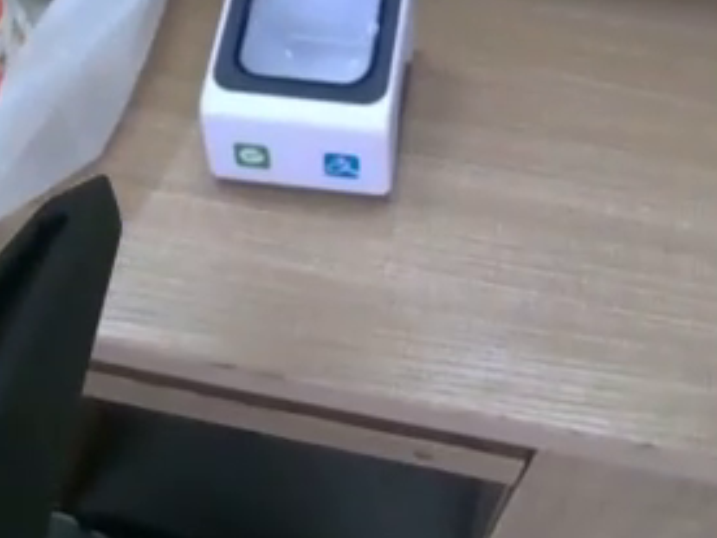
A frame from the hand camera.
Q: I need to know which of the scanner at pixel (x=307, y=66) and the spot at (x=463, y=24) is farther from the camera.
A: the spot at (x=463, y=24)
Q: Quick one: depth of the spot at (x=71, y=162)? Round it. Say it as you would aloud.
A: seventeen inches
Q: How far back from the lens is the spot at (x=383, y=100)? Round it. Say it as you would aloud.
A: fifteen inches
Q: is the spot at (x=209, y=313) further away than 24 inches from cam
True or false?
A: false
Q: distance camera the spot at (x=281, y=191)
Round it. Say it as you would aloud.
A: seventeen inches
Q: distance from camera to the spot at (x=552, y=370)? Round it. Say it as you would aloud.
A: fifteen inches
